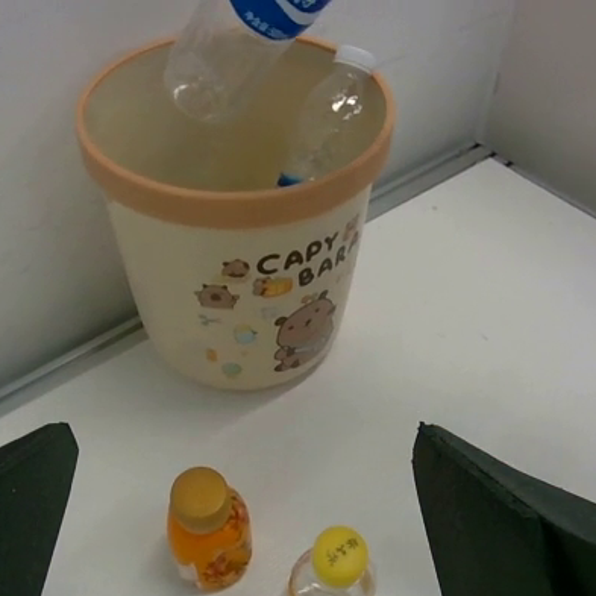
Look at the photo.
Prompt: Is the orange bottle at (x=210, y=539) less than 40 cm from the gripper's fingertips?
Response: Yes

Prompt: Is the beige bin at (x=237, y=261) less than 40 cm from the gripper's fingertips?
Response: Yes

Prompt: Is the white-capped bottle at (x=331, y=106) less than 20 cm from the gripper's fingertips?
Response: No

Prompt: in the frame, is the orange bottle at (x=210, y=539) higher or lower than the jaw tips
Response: Lower

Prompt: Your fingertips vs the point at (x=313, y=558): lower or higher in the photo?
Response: Higher

